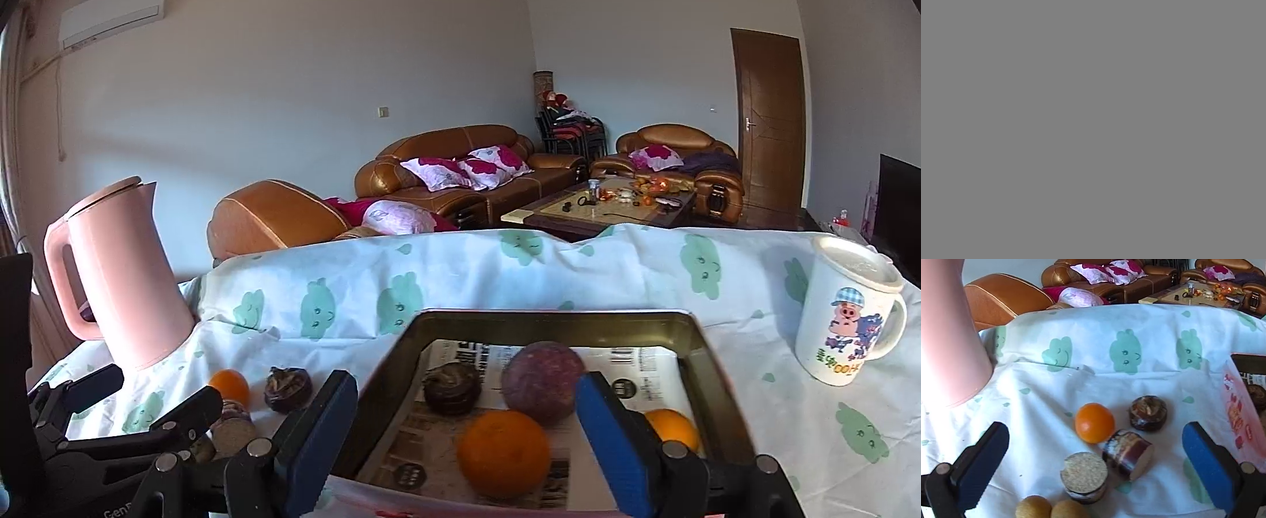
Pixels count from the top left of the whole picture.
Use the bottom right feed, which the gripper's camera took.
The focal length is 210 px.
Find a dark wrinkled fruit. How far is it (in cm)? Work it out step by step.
Pixel: (1148, 413)
Endpoints: (1128, 412), (1167, 414)
Apparent size = sqrt((1167 - 1128)**2 + (414 - 412)**2) = 39 px
True size ~ 3.7 cm
Distance = focal length * true size / apparent size = 210 * 3.7 / 39 = 19.9 cm
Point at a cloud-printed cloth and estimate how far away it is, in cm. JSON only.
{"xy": [1135, 349], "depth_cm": 28.6}
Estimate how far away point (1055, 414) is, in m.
0.21
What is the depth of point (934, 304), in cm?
19.0
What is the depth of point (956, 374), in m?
0.23
